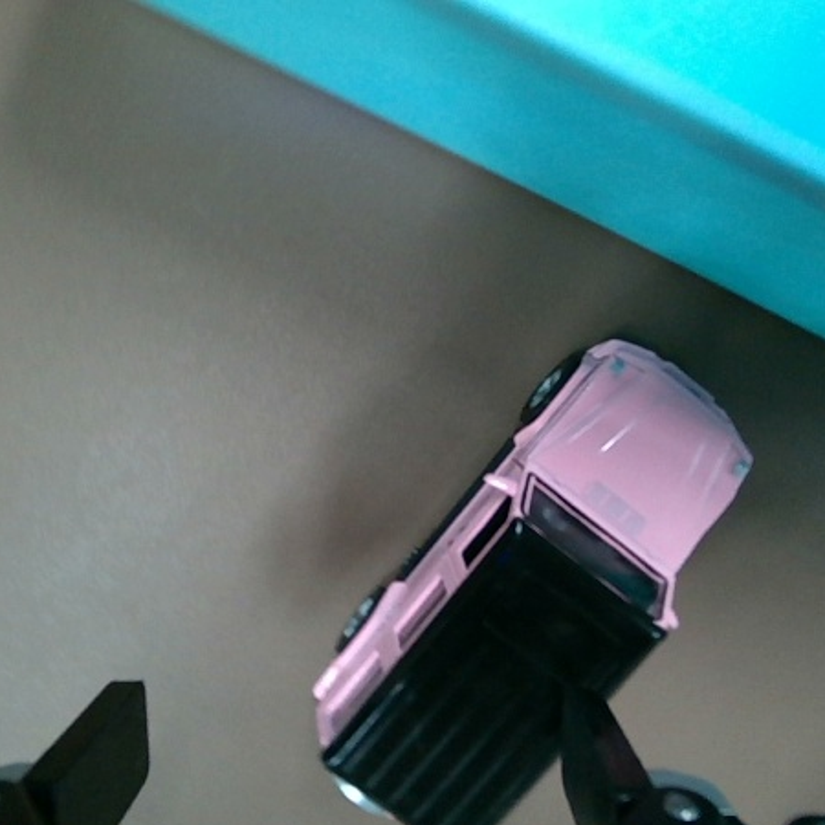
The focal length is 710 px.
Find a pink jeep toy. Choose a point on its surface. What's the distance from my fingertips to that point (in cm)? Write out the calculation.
Where the fingertips would meet: at (360, 701), depth ≈ 16.4 cm
Pink jeep toy: at (539, 591), depth ≈ 15.3 cm
Ahead = object depth - fingertip depth = 15.3 - 16.4 = -1.1 cm
Right of the fingertips ≈ 3.9 cm
Down from the fingertips ≈ -2.8 cm
Distance = √(ahead² + right² + down²) = √((-1.1)² + 3.9² + (-2.8)²) = 4.9 cm
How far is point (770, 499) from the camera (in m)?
0.20
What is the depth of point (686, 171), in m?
0.12
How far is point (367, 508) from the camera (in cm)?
20.2
